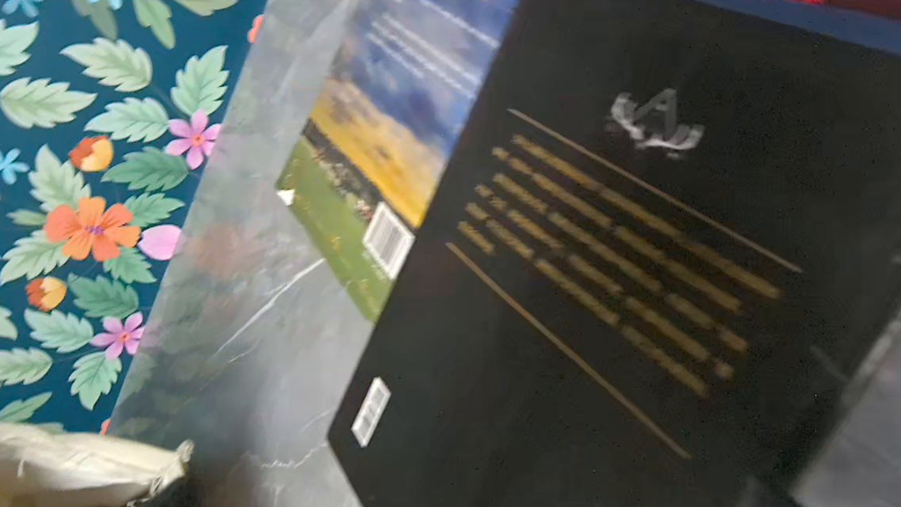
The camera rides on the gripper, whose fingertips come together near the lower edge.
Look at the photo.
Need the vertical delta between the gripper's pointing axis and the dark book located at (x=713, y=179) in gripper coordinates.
up by 1.0 in
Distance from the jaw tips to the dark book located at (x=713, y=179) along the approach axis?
2.9 in
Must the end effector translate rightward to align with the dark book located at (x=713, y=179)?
yes
